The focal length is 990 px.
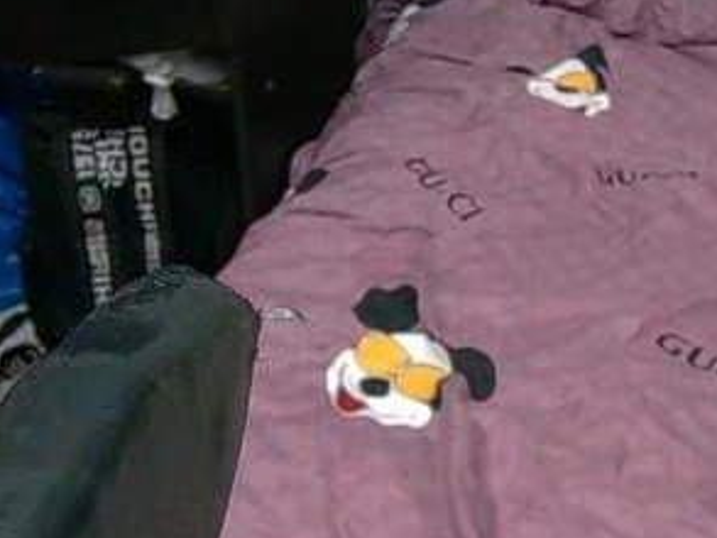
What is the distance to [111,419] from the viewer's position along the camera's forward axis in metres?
0.072

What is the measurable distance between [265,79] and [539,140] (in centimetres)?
36.2

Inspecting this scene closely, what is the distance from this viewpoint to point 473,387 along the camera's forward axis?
0.644 meters

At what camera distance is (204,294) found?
9.2 centimetres

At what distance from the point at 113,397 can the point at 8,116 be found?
1327 mm

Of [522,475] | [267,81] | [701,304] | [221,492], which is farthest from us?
[267,81]

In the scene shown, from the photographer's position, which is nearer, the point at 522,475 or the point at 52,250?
the point at 522,475

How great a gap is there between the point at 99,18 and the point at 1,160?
346 millimetres

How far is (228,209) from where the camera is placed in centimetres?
119.5

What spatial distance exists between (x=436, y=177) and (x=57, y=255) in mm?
563

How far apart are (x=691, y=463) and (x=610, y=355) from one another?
0.352ft

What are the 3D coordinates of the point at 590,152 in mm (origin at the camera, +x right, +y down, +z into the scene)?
(210, -105, 885)

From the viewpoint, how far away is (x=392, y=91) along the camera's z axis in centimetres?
100.5

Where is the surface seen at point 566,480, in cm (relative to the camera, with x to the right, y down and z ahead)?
(12.1, 12.4, 56.8)

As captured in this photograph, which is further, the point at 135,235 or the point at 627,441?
the point at 135,235

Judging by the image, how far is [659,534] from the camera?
20.78 inches

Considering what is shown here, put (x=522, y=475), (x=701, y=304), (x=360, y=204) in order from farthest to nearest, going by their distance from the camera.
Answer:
(x=360, y=204) > (x=701, y=304) > (x=522, y=475)

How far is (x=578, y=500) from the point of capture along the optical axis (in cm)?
55.4

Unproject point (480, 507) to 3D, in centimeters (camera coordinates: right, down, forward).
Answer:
(6.9, 13.5, 55.6)

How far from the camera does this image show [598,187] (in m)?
0.844

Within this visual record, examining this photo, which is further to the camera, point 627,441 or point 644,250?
point 644,250

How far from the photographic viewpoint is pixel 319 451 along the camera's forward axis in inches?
24.11

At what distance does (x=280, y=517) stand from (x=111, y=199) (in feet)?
2.278
